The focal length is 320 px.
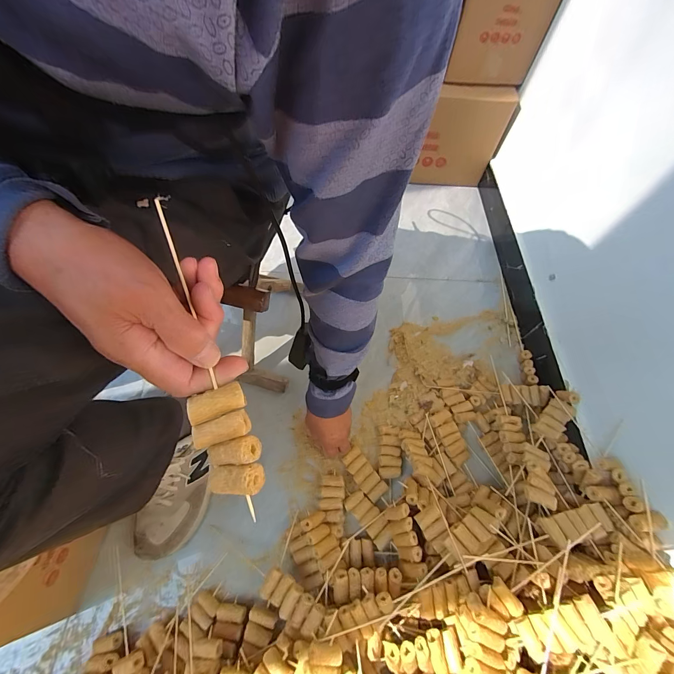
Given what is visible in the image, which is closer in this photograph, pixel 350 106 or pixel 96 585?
pixel 350 106

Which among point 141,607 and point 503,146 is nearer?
point 141,607

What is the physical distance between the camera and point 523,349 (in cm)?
69.1

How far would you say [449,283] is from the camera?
0.787 metres

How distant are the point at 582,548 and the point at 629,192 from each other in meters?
0.522

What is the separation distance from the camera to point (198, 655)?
402 mm

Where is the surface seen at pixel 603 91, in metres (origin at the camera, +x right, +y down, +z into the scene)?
(0.447, -0.412, 0.530)

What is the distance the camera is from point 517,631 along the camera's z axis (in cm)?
37.7

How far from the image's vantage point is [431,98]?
0.625 ft

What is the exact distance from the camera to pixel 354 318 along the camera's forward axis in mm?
348

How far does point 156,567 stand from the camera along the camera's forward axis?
48.8 cm

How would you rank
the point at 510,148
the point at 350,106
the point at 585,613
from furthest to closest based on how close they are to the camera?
1. the point at 510,148
2. the point at 585,613
3. the point at 350,106

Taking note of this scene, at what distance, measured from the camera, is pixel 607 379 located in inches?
20.64

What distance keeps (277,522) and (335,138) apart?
554 mm

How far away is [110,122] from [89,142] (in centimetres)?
2.0

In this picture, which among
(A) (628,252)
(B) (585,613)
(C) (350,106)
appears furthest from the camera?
(A) (628,252)

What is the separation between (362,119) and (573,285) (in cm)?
58.9

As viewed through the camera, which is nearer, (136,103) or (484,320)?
(136,103)

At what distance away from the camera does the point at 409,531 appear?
1.511ft

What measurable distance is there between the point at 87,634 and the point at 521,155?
3.899 ft

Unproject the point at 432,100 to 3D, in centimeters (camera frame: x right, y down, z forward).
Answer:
(5.8, -14.3, 19.1)

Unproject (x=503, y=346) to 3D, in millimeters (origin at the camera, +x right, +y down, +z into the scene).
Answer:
(370, 21, 704)

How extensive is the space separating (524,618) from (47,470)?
0.515m
